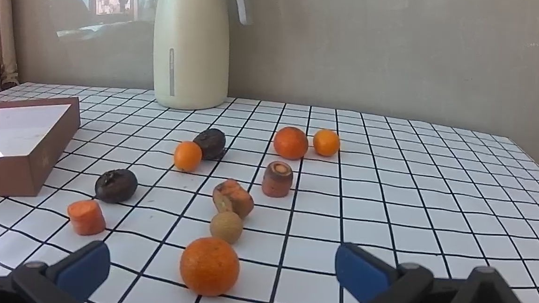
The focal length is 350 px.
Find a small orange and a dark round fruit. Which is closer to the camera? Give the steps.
Small orange: at (187, 156), depth ≈ 37.6 cm
Dark round fruit: at (116, 185), depth ≈ 31.9 cm
Comparison: 31.9 < 37.6
Answer: dark round fruit
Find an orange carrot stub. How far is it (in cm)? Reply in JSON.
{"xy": [87, 217], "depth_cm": 26.8}
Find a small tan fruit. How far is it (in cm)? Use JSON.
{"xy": [226, 227], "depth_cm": 26.5}
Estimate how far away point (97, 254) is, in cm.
11.4
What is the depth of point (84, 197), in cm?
33.2
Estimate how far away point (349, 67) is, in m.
0.61
